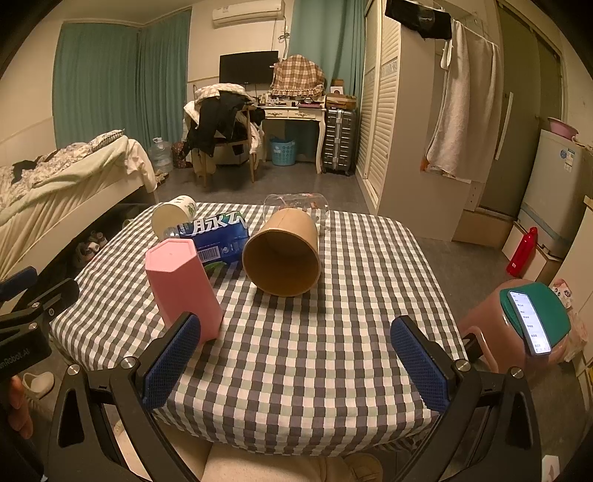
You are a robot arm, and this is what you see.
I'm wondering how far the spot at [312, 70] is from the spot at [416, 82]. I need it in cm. Around 162.6 centimetres.
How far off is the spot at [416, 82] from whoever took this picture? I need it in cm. Around 83.4 centimetres.
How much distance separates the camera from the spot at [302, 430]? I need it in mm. Around 145 millimetres.
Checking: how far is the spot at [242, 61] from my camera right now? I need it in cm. Around 197.2 centimetres.
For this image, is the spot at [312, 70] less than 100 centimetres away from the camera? Nope.
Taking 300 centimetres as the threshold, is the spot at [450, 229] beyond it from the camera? Nope.
